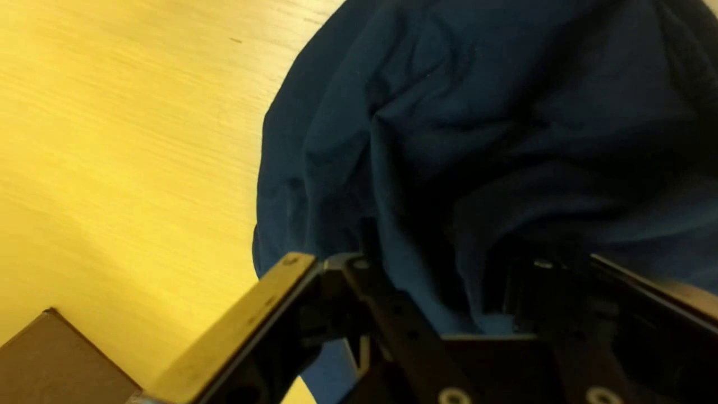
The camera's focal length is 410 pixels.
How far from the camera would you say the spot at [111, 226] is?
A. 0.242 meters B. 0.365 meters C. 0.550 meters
B. 0.365 meters
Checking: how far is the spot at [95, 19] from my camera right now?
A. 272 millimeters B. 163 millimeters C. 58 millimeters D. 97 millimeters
A. 272 millimeters
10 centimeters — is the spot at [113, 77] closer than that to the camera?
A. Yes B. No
B. No
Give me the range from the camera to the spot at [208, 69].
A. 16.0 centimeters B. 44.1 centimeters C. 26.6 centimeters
C. 26.6 centimeters
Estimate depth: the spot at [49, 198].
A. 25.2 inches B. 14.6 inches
B. 14.6 inches
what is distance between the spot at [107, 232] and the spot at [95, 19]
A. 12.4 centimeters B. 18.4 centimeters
B. 18.4 centimeters
